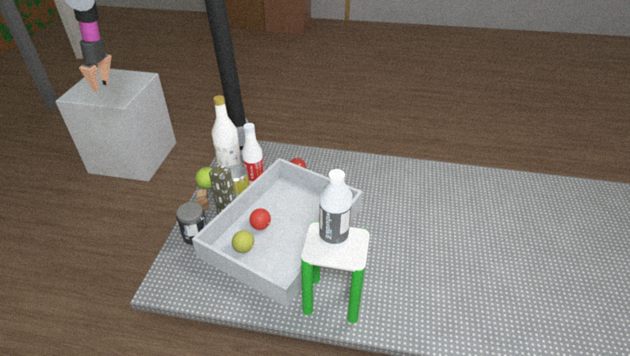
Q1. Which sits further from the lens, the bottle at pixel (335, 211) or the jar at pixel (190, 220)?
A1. That would be the jar.

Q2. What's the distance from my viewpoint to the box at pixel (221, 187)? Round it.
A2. Its depth is about 4 feet.

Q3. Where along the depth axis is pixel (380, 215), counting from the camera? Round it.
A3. That's 4 feet.

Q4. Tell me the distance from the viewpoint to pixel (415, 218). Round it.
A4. The camera is 4 feet from pixel (415, 218).

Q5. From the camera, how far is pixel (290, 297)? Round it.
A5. Its depth is about 3 feet.

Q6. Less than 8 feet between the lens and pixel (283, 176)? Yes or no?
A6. yes

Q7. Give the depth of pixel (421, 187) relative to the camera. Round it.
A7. Roughly 5 feet from the viewpoint.

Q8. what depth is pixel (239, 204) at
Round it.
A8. The depth is 4 feet.

